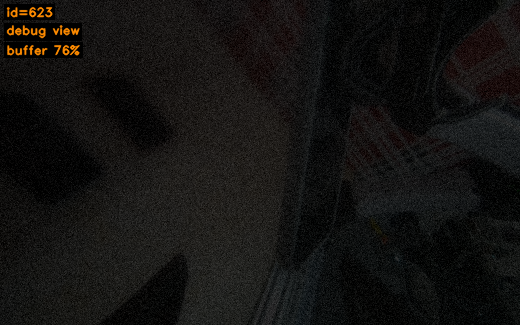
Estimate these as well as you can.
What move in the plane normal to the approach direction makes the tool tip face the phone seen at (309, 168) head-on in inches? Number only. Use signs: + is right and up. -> (0.9, 1.8)
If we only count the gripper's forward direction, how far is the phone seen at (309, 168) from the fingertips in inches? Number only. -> 0.5
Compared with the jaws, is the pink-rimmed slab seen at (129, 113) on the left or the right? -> left
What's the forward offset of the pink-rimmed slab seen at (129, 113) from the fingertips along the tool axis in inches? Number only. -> 10.5
